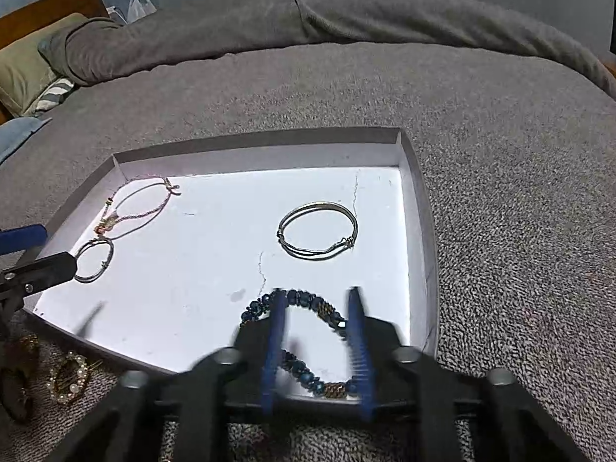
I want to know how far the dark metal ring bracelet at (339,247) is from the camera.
approx. 18.4cm

